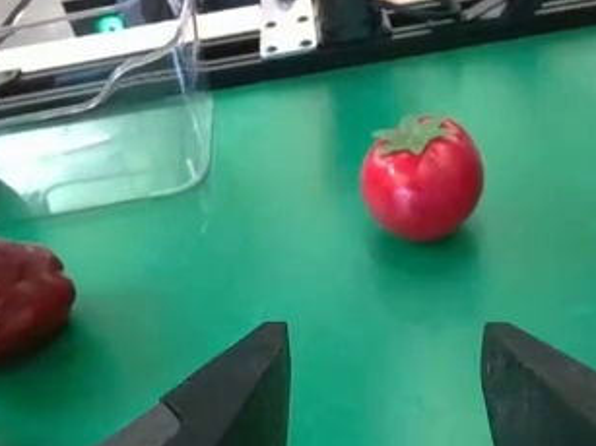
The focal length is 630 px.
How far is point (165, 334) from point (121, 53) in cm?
37.4

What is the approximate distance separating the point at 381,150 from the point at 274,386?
26.7cm

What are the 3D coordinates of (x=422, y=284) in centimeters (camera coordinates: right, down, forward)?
(6.8, 3.4, 34.0)

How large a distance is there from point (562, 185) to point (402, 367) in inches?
6.48

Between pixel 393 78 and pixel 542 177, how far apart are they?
174 millimetres

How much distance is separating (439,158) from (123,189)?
9.09 inches

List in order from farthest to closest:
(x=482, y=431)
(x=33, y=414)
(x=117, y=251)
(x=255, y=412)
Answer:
(x=117, y=251), (x=33, y=414), (x=482, y=431), (x=255, y=412)

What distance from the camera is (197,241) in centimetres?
40.5

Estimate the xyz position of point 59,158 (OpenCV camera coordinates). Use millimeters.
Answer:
(-158, -43, 430)

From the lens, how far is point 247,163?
1.512ft

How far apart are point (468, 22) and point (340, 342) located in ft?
1.08

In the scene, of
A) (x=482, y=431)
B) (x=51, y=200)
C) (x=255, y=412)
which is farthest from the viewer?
(x=51, y=200)

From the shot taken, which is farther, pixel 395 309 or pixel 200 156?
pixel 200 156

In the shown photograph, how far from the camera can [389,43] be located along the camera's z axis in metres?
0.53

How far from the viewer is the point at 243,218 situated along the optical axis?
1.358 ft

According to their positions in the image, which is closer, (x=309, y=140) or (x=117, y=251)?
(x=117, y=251)

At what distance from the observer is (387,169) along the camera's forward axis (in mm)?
335

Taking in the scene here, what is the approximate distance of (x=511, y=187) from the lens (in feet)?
1.26

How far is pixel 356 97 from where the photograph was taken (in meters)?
0.50

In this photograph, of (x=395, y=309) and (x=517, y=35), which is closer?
(x=395, y=309)

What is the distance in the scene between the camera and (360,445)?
0.27 m

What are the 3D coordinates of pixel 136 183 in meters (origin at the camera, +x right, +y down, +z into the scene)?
(-0.111, -0.027, 0.446)

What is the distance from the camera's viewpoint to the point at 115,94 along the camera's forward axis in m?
0.41
